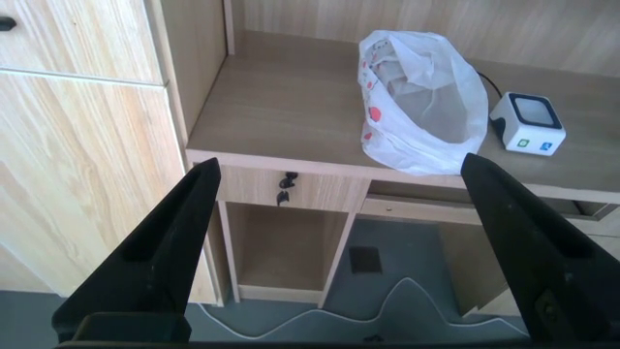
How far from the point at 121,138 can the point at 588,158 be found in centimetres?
81.6

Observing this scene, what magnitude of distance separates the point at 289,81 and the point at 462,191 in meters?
0.395

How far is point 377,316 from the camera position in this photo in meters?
0.988

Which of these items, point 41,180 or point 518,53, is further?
point 518,53

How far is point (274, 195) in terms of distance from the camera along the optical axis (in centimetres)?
57.5

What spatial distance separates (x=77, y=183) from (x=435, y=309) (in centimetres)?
101.3

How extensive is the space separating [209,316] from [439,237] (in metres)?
0.829

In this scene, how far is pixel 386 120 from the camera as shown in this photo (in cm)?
48.1

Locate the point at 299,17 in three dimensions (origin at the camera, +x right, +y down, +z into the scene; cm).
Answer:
(-1.9, -37.7, 73.9)

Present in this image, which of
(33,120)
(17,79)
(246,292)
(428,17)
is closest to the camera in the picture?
(17,79)

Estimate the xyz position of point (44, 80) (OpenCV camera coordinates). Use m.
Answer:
(-0.335, -0.128, 0.409)

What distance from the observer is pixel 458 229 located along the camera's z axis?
108.4cm

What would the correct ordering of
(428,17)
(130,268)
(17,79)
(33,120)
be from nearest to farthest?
(130,268) < (17,79) < (33,120) < (428,17)

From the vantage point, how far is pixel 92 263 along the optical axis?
739mm

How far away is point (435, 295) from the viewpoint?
1053 millimetres

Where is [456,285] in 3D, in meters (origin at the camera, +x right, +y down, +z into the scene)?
(0.488, 0.341, 1.057)

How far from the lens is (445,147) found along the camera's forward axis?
0.460 meters

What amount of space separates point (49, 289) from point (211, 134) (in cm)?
71.9

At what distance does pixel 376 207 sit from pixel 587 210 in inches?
16.95

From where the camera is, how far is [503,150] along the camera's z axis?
58.8 centimetres

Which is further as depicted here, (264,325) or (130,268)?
(264,325)

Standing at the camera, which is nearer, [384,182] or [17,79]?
[17,79]

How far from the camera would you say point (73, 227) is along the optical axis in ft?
2.088
